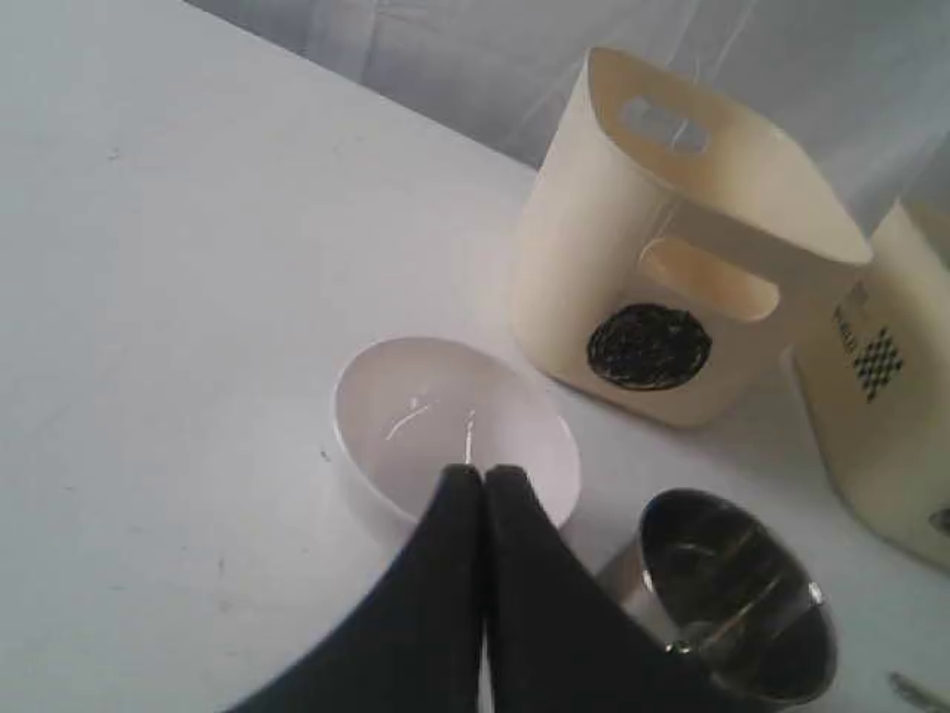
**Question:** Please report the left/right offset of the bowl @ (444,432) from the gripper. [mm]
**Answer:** left by 16 millimetres

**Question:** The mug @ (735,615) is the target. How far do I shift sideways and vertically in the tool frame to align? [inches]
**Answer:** right by 3.9 inches / down by 5.2 inches

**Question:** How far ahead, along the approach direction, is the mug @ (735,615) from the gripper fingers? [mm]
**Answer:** 125 millimetres

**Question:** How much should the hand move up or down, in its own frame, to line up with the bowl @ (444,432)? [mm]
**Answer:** down by 106 millimetres

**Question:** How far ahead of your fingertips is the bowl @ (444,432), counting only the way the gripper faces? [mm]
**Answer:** 220 millimetres

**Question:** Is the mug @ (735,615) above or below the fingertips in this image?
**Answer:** below

